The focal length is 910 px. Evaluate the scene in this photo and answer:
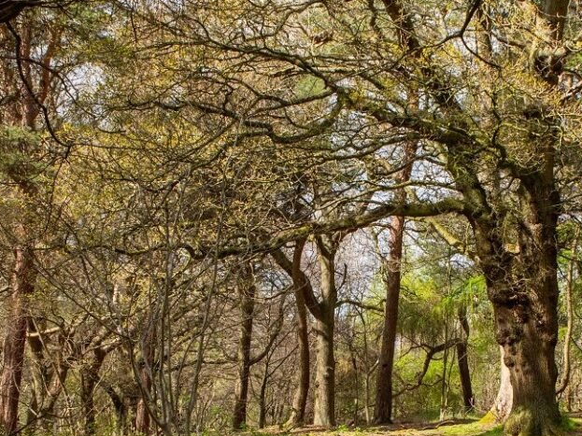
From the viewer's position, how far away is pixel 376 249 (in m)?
19.9

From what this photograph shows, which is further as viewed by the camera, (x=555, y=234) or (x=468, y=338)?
(x=468, y=338)

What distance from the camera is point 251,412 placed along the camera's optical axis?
4062 cm

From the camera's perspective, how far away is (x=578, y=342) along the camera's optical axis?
23.8 m

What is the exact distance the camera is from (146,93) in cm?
1073

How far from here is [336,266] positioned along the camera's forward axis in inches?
925

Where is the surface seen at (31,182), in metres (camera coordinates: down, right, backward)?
(-0.44, -3.42, -12.87)

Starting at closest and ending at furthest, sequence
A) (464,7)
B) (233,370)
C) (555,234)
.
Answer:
(464,7)
(555,234)
(233,370)

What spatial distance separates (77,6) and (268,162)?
5.25 metres

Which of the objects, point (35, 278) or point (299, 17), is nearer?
point (299, 17)

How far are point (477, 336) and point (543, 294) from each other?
17765mm

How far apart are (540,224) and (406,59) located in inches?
128

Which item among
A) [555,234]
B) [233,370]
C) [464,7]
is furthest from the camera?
[233,370]

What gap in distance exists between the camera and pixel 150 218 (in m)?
7.60

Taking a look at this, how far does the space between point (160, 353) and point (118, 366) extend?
29.9ft

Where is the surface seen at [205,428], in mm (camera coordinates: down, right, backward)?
(4201, -1652, -18168)

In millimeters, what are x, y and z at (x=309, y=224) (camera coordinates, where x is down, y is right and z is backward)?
(94, 256, -11138)

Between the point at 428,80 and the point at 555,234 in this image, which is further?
the point at 555,234

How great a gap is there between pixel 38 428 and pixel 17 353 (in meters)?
3.38

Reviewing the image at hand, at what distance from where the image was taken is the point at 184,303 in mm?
8531

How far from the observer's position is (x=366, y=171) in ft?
38.9

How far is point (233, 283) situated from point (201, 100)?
2.01 meters

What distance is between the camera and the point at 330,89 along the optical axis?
1065 centimetres
